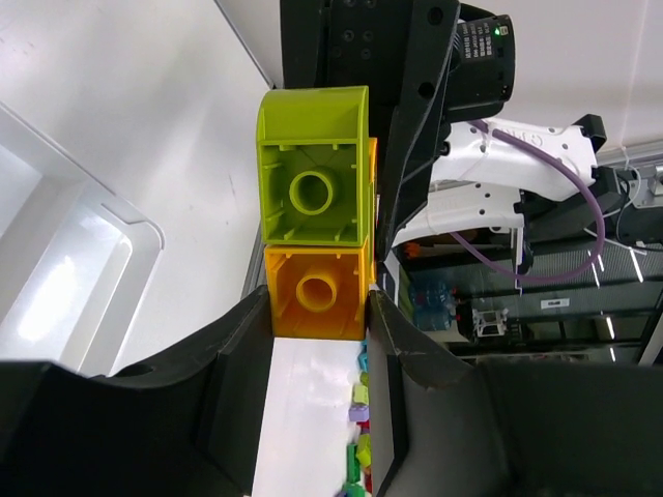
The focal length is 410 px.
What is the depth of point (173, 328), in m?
0.41
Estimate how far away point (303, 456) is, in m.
0.59
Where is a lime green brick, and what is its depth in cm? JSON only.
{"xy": [316, 201], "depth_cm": 13.5}
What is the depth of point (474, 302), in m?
4.89
